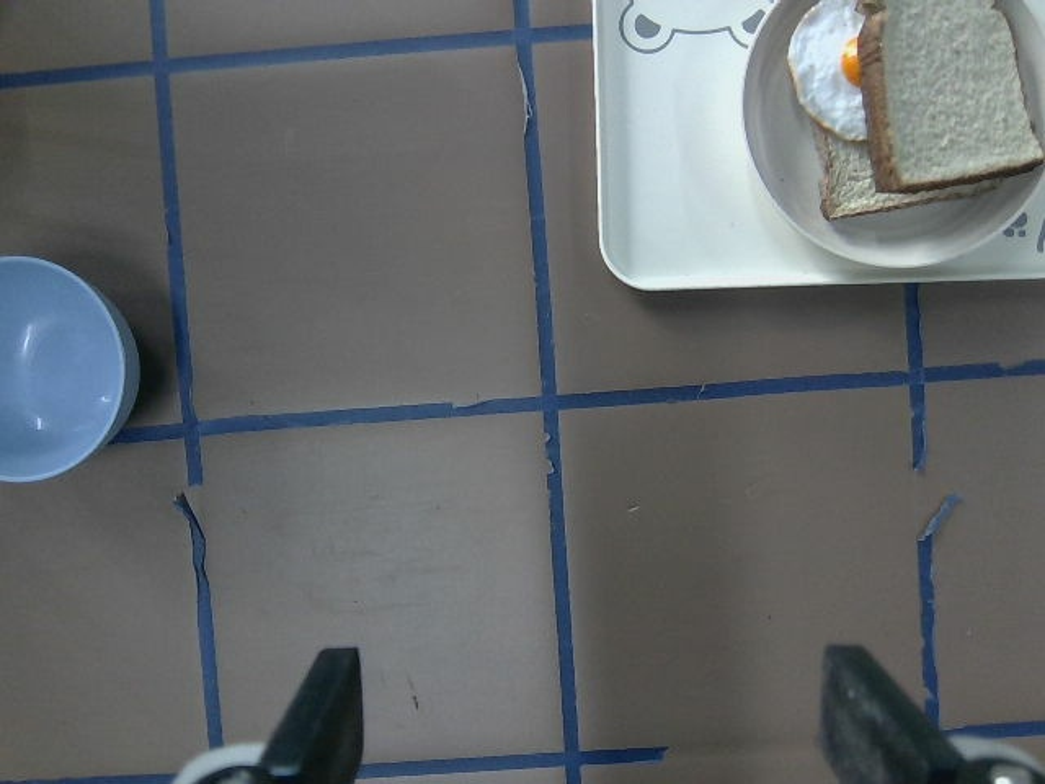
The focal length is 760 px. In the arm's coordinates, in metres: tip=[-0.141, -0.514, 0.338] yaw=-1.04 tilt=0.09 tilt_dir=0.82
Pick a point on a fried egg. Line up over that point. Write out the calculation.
Fried egg: pixel (822, 53)
Going straight down, the gripper lands at: (559, 468)
Error right in the picture ~ 0.166 m
Error up in the picture ~ 0.261 m
Picture right, in the arm's axes = (cos(yaw), sin(yaw)) = (cos(-1.04), sin(-1.04)) = (0.506, -0.862)
Picture up, in the arm's axes = (-sin(yaw), cos(yaw)) = (0.862, 0.506)
Move = error right * picture right + error up * picture up = 0.166 * (0.506, -0.862) + 0.261 * (0.862, 0.506) = (0.309, -0.011) m
New position = tip + move = (-0.141, -0.514) + (0.309, -0.011) = (0.168, -0.525) m
Length of the move = sqrt(0.309**2 + (-0.011)**2) = 0.309 m
Lined up before the move (within 0.02 m)? 0.309 >= 0.02, so no
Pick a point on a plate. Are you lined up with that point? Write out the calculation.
Plate: pixel (926, 236)
Going straight down, the gripper lands at: (559, 468)
Error right in the picture ~ 0.237 m
Error up in the picture ~ 0.149 m
Picture right, in the arm's axes = (cos(yaw), sin(yaw)) = (cos(-1.04), sin(-1.04)) = (0.506, -0.862)
Picture up, in the arm's axes = (-sin(yaw), cos(yaw)) = (0.862, 0.506)
Move = error right * picture right + error up * picture up = 0.237 * (0.506, -0.862) + 0.149 * (0.862, 0.506) = (0.248, -0.129) m
New position = tip + move = (-0.141, -0.514) + (0.248, -0.129) = (0.107, -0.643) m
Length of the move = sqrt(0.248**2 + (-0.129)**2) = 0.280 m
Lined up (within 0.02 m)? 0.280 >= 0.02, so no
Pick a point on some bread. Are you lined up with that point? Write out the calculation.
Bread: pixel (949, 123)
Going straight down, the gripper lands at: (559, 468)
Error right in the picture ~ 0.233 m
Error up in the picture ~ 0.210 m
Picture right, in the arm's axes = (cos(yaw), sin(yaw)) = (cos(-1.04), sin(-1.04)) = (0.506, -0.862)
Picture up, in the arm's axes = (-sin(yaw), cos(yaw)) = (0.862, 0.506)
Move = error right * picture right + error up * picture up = 0.233 * (0.506, -0.862) + 0.210 * (0.862, 0.506) = (0.299, -0.095) m
New position = tip + move = (-0.141, -0.514) + (0.299, -0.095) = (0.158, -0.609) m
Length of the move = sqrt(0.299**2 + (-0.095)**2) = 0.314 m
Lined up (within 0.02 m)? 0.314 >= 0.02, so no
